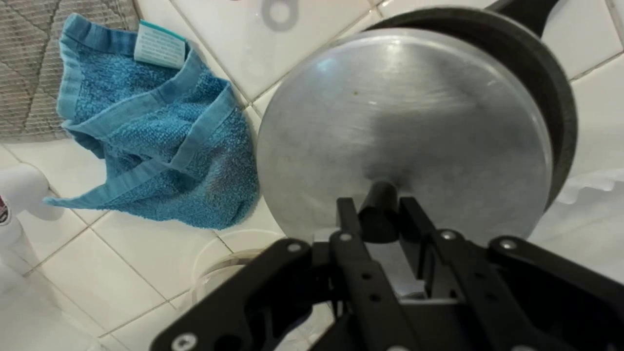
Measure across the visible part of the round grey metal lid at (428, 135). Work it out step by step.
Real size ≈ 13.5 cm
Edges: (259, 133), (548, 138)
Size in pixels = √((548 − 259)² + (138 − 133)²) = 289 px
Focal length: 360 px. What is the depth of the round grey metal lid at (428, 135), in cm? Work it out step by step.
Depth = focal length × real size ÷ size in pixels = 360 × 13.5 ÷ 289 = 16.8 cm
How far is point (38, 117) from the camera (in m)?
0.298
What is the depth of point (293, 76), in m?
0.172
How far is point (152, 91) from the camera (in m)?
0.253
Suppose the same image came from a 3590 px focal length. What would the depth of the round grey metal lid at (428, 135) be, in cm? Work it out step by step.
Depth = focal length × real size ÷ size in pixels = 3590 × 13.5 ÷ 289 = 167.7 cm
